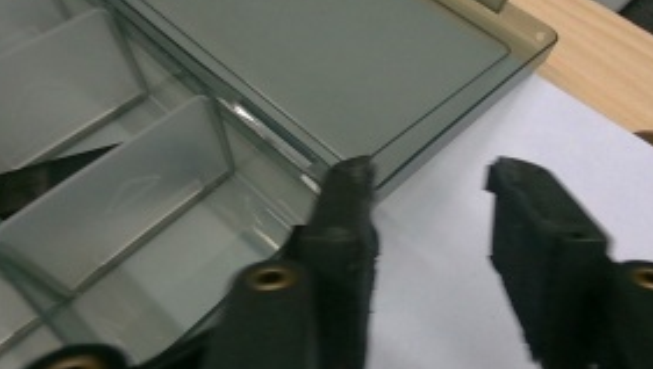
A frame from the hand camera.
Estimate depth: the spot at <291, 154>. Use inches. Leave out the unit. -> 5.0
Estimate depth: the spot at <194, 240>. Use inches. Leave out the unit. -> 6.6
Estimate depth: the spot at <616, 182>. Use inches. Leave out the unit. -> 7.0
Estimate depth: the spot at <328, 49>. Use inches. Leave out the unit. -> 8.4
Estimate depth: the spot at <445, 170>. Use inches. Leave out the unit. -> 7.2
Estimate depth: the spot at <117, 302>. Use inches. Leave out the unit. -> 6.2
